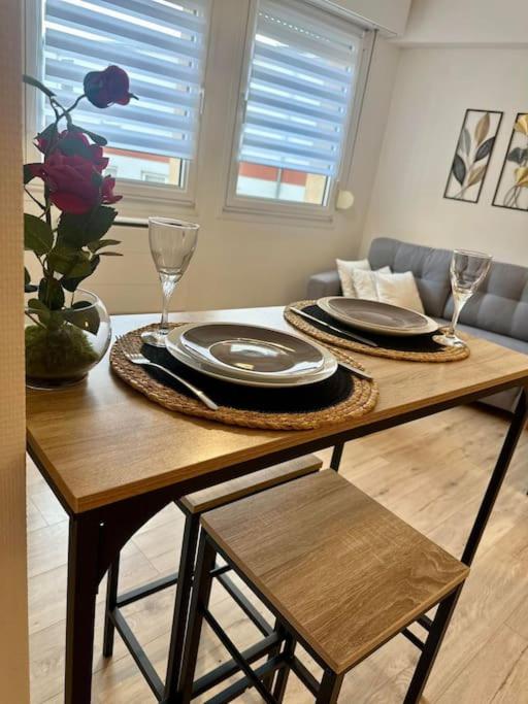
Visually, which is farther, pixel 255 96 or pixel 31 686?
pixel 255 96

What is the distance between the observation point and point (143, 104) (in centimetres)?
282

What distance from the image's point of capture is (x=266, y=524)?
1.06 m

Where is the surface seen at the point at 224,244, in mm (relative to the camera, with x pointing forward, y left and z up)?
(3449, 264, 712)

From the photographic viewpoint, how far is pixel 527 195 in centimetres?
346

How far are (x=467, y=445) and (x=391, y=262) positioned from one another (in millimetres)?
1600

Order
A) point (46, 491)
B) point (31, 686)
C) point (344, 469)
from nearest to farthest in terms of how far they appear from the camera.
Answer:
point (31, 686) → point (46, 491) → point (344, 469)

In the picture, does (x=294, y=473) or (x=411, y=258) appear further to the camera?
(x=411, y=258)

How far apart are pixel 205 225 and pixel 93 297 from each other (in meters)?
2.61

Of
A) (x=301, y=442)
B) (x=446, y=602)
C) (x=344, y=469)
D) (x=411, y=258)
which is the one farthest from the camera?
(x=411, y=258)

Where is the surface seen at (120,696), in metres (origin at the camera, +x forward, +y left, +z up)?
(1.28, 0.35, -0.85)

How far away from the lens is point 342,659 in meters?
0.81

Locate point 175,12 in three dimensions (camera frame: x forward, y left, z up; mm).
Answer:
(2748, 466, 1794)

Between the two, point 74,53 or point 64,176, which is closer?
point 64,176

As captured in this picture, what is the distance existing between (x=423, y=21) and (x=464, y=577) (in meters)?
3.84

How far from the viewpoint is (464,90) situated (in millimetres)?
3648

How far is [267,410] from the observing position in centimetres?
80

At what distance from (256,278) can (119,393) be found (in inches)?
117

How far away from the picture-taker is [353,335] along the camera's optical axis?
49.0 inches

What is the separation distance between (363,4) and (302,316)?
300 centimetres

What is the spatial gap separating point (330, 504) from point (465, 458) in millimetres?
1749

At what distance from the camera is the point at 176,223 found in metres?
0.91

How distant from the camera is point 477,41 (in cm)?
343
